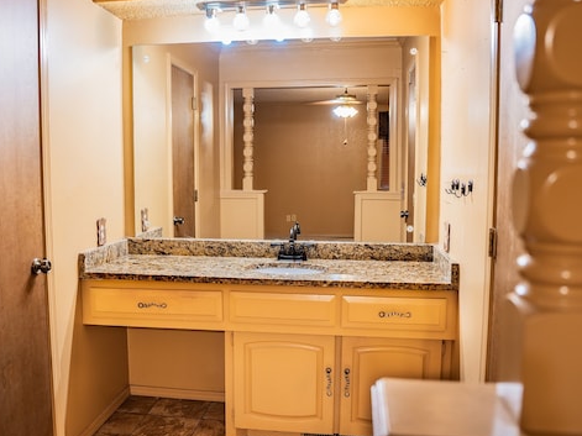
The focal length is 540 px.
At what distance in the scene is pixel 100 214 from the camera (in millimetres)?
2567

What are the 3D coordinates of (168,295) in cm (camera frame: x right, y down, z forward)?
(-55, 35, 237)

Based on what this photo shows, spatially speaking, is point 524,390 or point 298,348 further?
point 298,348

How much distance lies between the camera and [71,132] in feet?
7.42

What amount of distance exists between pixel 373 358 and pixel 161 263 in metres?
1.11

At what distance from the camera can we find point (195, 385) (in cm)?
294

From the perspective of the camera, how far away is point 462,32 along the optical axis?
2.18 meters

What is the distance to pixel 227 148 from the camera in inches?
116

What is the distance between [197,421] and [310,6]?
214cm

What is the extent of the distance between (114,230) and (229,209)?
2.01 ft

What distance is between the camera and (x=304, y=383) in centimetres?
240

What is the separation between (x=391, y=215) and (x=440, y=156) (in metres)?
0.41

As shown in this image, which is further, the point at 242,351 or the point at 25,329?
the point at 242,351

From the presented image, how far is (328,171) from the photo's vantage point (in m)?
2.87

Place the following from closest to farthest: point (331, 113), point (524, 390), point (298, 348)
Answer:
point (524, 390) < point (298, 348) < point (331, 113)

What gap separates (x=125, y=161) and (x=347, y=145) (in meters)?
1.18

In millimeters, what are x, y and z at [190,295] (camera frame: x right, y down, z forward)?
(-445, 346, 2355)

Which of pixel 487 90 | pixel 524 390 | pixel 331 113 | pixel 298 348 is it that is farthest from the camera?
pixel 331 113

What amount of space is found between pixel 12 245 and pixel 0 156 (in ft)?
1.05

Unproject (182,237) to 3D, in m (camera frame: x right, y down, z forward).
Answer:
(-0.60, 0.11, 2.93)

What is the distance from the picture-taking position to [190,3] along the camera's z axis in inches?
101

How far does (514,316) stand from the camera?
0.55m

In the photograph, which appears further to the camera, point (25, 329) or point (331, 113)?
point (331, 113)
